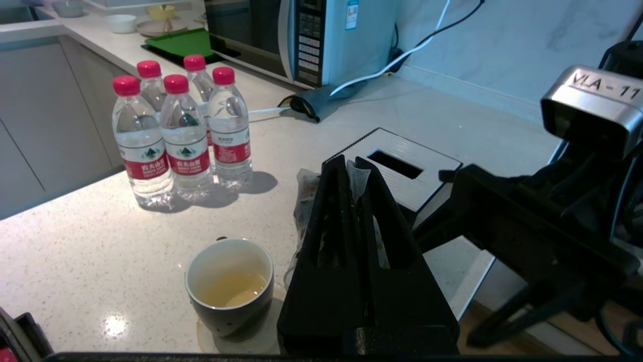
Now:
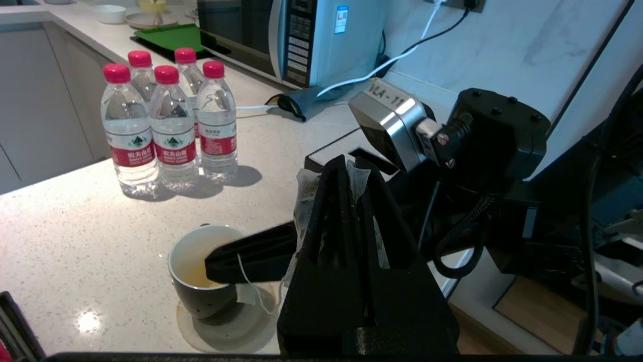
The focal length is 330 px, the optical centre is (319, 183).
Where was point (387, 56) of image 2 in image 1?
[400, 50]
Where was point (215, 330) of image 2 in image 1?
[237, 347]
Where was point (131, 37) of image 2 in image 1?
[142, 45]
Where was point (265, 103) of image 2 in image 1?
[277, 106]
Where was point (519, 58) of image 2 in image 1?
[543, 43]
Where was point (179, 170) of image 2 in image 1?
[193, 180]
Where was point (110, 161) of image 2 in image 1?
[125, 173]
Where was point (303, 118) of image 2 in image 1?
[317, 119]
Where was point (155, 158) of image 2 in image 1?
[169, 169]
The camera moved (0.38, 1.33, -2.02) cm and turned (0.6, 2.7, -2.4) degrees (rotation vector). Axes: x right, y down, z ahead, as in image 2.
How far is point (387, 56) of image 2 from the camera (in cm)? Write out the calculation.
In image 1: (400, 50)
Lens distortion: small
Corrected for the turn = (400, 50) rotated by (-0.6, -2.7, 2.4) degrees = (389, 59)
Parallax in y = 59 − 56 = 3 px, too small to triangulate
Estimated depth ≈ 99.9 cm
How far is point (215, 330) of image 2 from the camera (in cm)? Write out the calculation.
In image 1: (237, 347)
Lens distortion: small
Corrected for the turn = (237, 347) rotated by (-0.6, -2.7, 2.4) degrees = (213, 350)
Parallax in y = 350 − 330 = 20 px
Pixels from centre = 350 − 183 = 167 px
Depth = (focal length × move down − pixels from centre × move ahead) / parallax = (330 × 1.33 − 167 × (-2.02)) / 20 = (438.9 − (-337.34)) / 20 = 776.24 / 20 = 38.8 cm
